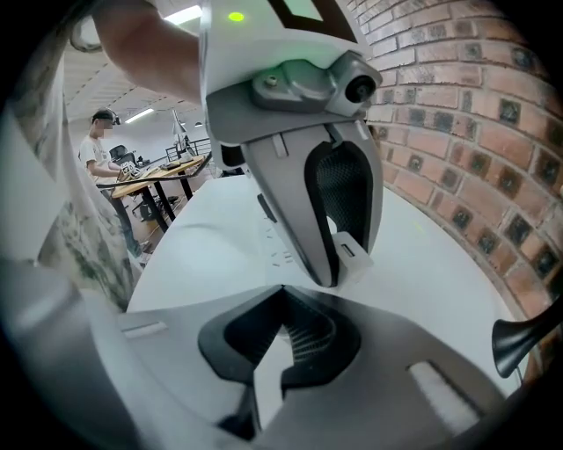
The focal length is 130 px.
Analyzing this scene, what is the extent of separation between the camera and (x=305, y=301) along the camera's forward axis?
0.211ft

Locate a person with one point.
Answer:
(102, 145)

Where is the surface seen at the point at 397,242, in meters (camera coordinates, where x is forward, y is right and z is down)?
(0.182, 0.190, 0.034)

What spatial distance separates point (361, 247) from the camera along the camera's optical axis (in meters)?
0.103

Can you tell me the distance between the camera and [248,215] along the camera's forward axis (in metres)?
0.251

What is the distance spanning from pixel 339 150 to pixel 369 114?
470 millimetres

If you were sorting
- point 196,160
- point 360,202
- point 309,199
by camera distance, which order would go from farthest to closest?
1. point 196,160
2. point 360,202
3. point 309,199

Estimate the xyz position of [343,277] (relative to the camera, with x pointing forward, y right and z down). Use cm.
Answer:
(10.1, 5.0, 4.6)

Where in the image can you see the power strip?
(274,250)

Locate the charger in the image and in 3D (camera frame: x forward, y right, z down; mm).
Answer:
(354, 251), at (101, 58, 25)

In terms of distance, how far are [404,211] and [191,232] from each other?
460 millimetres

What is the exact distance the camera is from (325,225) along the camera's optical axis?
9.4 cm

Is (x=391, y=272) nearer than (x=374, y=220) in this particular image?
No

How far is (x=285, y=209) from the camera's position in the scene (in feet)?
0.268

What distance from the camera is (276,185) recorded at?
0.253 ft

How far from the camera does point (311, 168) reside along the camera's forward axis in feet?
0.273

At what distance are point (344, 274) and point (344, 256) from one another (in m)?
0.015

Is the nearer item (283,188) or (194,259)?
(283,188)

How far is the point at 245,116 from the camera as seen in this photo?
0.201 ft

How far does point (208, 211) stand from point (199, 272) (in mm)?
158
